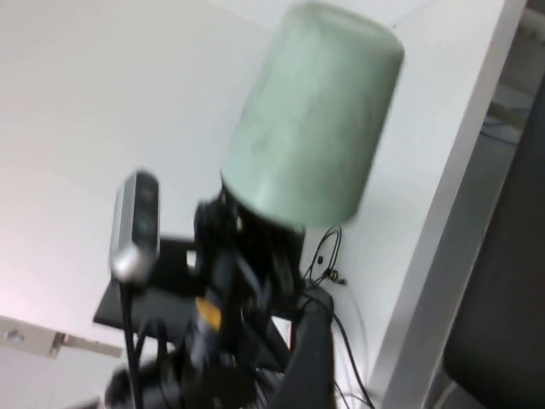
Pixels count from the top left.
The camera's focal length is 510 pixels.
the dark panel @ (x=511, y=299) z-depth: 58 centimetres.
Euclidean distance point (x=39, y=248) to the dark panel @ (x=511, y=299): 108 centimetres.
point (x=95, y=256) camera distance: 130 centimetres.
direct distance point (x=529, y=118)–point (x=95, y=256): 102 centimetres.
further back: point (x=529, y=118) or point (x=413, y=394): Point (x=413, y=394).
point (x=238, y=47) distance from lens: 127 centimetres.
